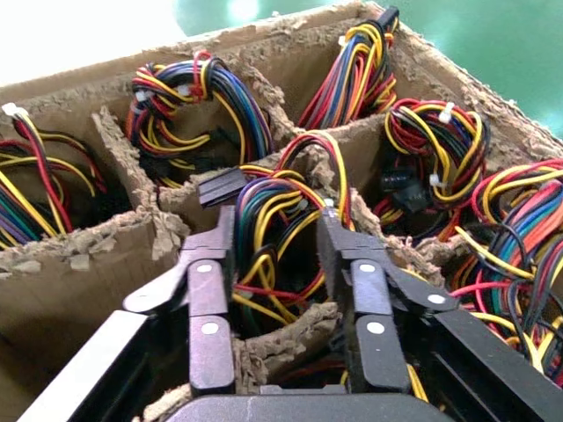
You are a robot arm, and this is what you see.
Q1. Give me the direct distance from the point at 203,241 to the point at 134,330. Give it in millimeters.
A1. 43 millimeters

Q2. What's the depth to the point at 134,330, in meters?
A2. 0.08 meters

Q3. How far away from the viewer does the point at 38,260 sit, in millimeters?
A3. 156 millimeters

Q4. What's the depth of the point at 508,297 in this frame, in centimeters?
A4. 14 centimeters

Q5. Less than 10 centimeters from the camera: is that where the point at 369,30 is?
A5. No

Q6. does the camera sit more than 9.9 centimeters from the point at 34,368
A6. Yes

